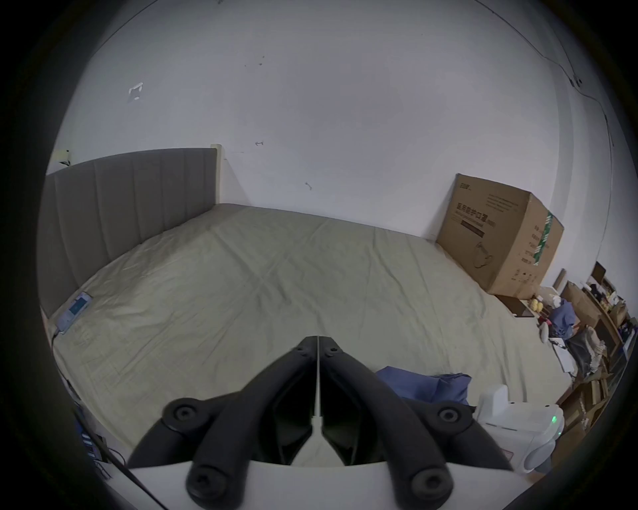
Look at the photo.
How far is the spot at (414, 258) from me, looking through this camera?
The estimated depth of the spot at (414, 258) from the camera is 0.795 m.
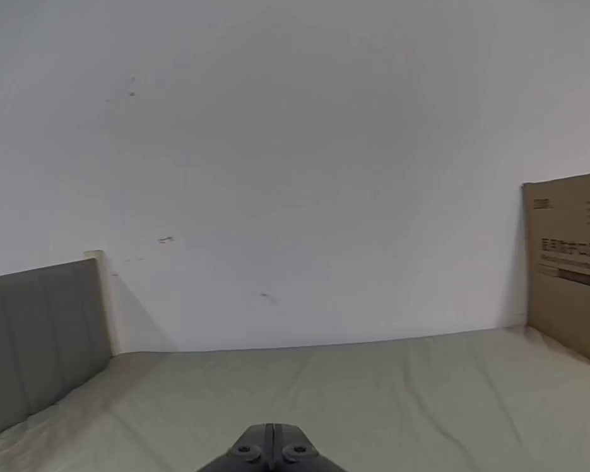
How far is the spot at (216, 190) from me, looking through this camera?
The estimated depth of the spot at (216, 190) from the camera is 1.154 m.
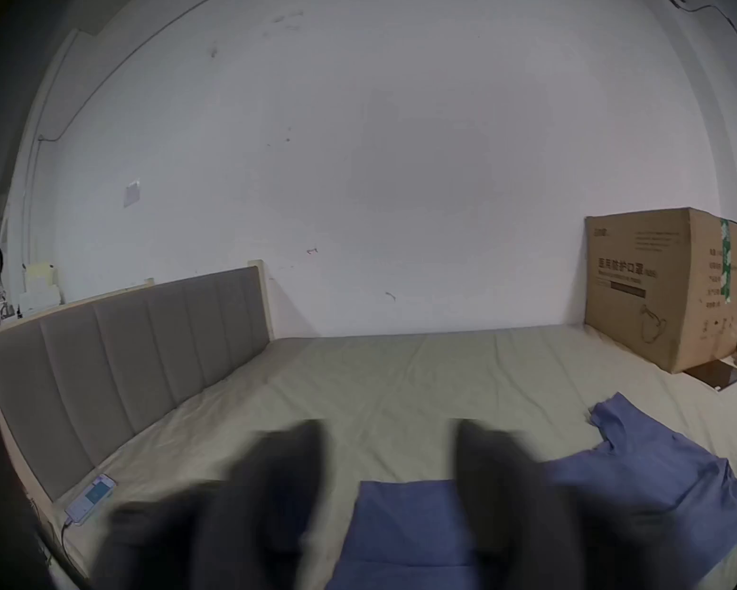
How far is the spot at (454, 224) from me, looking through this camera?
The estimated depth of the spot at (454, 224) from the camera is 1.050 m.
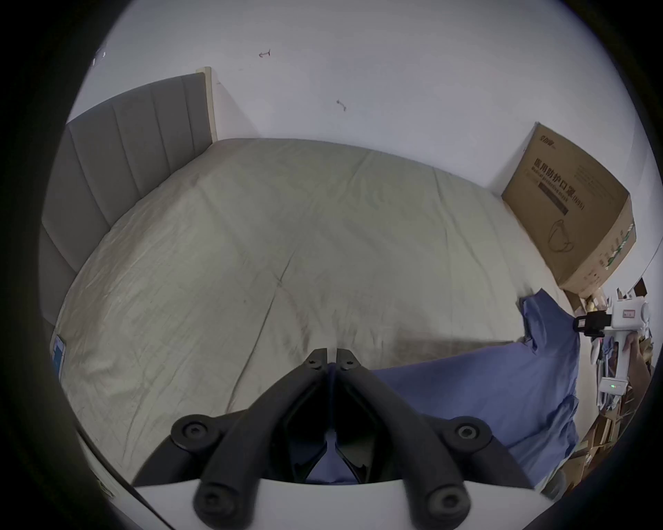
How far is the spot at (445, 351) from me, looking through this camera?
The estimated depth of the spot at (445, 351) from the camera is 0.236 m.
